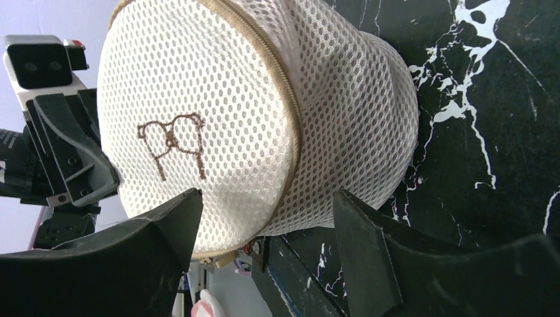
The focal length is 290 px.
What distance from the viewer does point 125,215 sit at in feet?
2.308

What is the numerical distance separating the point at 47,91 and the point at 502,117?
13.55 inches

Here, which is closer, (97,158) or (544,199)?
(544,199)

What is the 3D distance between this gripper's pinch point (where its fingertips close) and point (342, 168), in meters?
0.047

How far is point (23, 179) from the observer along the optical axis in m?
0.294

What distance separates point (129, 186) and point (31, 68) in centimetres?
15.5

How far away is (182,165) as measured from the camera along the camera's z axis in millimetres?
167

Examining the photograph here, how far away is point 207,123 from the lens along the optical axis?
150mm

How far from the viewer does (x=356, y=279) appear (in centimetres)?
10.3

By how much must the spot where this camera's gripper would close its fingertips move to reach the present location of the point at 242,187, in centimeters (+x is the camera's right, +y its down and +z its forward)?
(-1.2, -0.4, 0.0)

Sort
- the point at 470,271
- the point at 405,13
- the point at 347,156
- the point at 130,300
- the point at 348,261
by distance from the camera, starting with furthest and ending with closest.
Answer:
the point at 405,13, the point at 347,156, the point at 348,261, the point at 130,300, the point at 470,271

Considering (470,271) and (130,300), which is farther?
(130,300)

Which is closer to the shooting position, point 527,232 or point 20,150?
point 527,232

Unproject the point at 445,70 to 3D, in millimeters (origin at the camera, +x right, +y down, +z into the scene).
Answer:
(96, -53, 165)

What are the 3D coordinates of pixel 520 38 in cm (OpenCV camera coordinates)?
(11.1, -5.7, 13.1)

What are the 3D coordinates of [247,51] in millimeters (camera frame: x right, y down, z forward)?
(-14, -49, 127)

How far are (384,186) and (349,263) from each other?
0.274ft

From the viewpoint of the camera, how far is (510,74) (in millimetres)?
135

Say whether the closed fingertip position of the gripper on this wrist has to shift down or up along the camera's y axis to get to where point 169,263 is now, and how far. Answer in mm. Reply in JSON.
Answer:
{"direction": "down", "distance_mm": 19}

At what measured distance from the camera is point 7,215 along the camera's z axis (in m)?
0.608

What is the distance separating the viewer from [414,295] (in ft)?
0.200

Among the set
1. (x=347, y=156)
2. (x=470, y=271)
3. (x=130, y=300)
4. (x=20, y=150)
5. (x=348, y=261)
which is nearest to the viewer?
(x=470, y=271)

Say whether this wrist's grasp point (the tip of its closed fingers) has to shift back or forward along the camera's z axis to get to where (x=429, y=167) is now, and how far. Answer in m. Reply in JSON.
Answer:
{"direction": "forward", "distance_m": 0.027}

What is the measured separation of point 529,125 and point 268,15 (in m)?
0.129

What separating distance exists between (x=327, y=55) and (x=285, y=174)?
0.204ft

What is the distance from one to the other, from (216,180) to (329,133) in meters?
0.066

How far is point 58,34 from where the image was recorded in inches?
21.83
